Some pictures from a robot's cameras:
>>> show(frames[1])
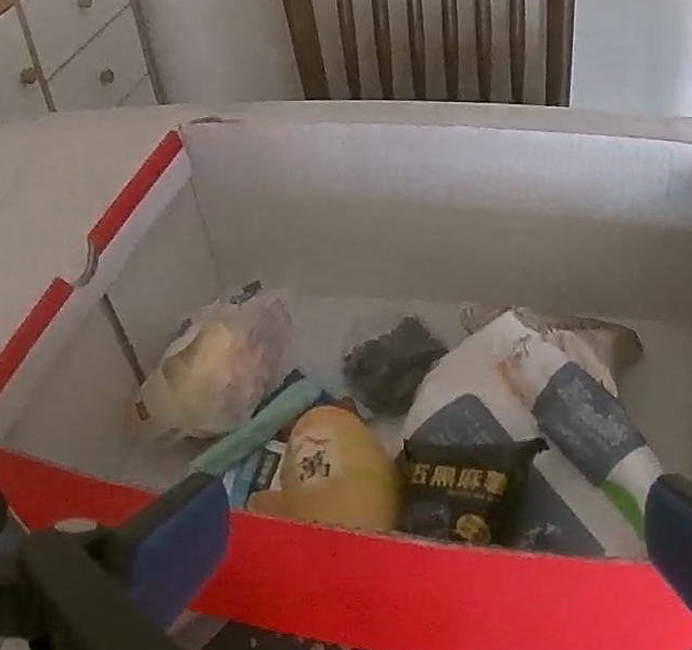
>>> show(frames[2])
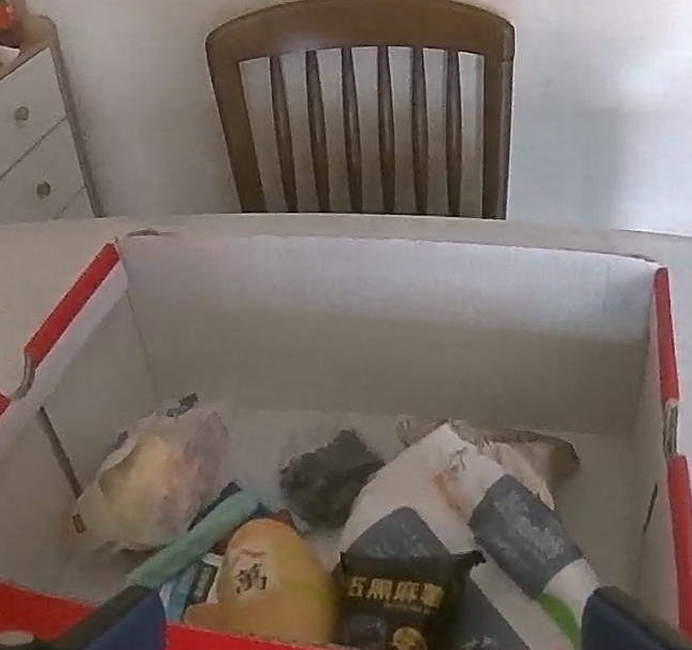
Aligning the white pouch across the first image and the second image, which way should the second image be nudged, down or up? up
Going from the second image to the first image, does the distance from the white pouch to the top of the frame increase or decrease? decrease
